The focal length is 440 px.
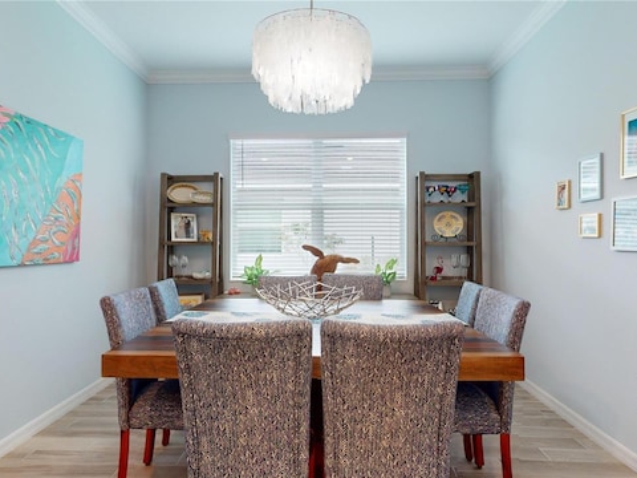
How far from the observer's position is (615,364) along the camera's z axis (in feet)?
7.96

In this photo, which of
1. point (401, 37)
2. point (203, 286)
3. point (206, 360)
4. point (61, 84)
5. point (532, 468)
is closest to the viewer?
point (206, 360)

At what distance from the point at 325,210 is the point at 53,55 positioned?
2.46m

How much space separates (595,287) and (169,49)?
3.58 metres

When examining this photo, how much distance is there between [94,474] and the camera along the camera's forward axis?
6.95 ft

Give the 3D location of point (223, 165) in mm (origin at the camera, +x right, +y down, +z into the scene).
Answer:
(-914, -708, 4191)

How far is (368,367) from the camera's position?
1337mm

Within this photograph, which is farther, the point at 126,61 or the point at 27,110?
the point at 126,61

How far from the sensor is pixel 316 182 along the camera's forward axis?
4.22 m

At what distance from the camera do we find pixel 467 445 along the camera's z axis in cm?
234

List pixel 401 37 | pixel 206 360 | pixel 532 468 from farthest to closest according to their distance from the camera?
pixel 401 37 > pixel 532 468 > pixel 206 360

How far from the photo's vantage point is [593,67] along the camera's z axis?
2.63m

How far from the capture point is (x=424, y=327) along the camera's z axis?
4.31 ft

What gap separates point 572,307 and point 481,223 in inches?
50.7

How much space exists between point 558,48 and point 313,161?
2.12 metres

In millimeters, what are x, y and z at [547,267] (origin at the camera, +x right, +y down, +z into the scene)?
(1611, 201, 3140)

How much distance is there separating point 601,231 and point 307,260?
2.43 m

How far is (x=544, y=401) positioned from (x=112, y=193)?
12.0ft

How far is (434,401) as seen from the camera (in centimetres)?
138

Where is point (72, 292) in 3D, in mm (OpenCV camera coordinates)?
(-1697, 369, 2975)

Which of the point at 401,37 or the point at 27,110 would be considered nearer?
the point at 27,110

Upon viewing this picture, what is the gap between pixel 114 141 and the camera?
3562mm

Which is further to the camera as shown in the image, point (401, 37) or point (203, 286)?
point (203, 286)
